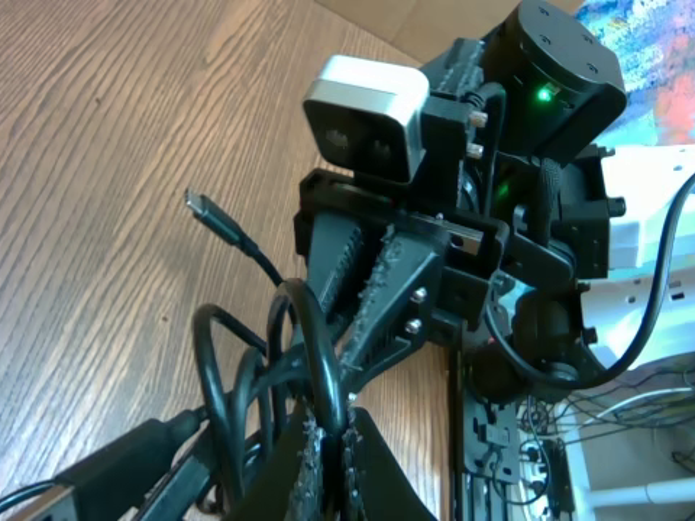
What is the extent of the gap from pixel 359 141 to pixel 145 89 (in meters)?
0.42

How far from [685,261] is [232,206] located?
0.40m

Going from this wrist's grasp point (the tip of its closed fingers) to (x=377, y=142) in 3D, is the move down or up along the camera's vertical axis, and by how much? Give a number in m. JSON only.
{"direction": "up", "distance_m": 0.078}

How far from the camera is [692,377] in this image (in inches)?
46.98

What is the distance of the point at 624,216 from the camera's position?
265 millimetres

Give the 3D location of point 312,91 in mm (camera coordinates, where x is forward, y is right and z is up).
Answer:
(171, -13, 61)

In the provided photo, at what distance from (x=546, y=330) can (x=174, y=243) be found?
0.34 metres

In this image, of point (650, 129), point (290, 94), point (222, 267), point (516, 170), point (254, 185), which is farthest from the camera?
point (650, 129)

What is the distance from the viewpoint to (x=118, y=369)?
0.36 meters

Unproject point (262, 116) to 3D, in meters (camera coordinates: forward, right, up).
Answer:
(0.570, -0.103, 0.175)

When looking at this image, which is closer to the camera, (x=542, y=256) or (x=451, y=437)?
(x=542, y=256)

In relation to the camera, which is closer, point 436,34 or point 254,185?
point 254,185

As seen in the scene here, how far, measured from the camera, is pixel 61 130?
1.428 ft

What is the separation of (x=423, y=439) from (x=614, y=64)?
365 mm

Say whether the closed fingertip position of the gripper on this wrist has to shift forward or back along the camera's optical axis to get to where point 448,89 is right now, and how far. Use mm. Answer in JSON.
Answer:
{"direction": "forward", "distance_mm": 73}

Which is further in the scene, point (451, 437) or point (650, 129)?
point (650, 129)

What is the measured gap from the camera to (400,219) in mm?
202

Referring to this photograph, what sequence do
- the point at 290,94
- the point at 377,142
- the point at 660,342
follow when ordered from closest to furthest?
the point at 377,142, the point at 660,342, the point at 290,94

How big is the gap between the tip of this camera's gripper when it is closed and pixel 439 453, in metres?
0.41

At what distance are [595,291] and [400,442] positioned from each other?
223 mm

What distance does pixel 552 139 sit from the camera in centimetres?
24.0

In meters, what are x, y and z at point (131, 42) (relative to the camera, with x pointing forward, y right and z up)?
(0.527, -0.246, 0.248)

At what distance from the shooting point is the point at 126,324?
1.253 feet

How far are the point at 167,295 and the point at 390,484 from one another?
1.260ft

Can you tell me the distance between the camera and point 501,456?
0.46 metres

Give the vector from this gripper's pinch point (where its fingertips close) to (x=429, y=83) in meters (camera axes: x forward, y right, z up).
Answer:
(0.075, 0.032, 0.098)

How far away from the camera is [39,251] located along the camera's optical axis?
376 mm
